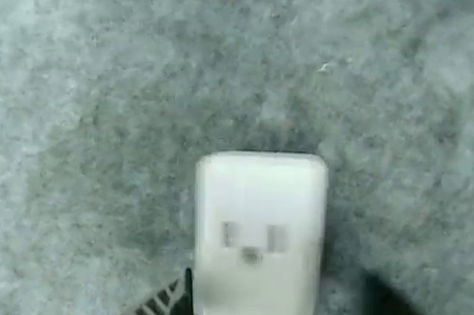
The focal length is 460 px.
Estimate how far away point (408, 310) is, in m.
0.11
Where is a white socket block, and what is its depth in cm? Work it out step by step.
Pixel: (261, 202)
Opposite edges: (195, 256), (319, 262)
Span in the image = √((319 - 195)² + (262 - 256)²) = 124 px
Physical span ≈ 3.1 cm
Distance = focal length · physical span / span in the image = 460 · 3.1 / 124 = 11.5 cm
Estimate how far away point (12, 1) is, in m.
0.14
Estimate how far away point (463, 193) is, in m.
0.12
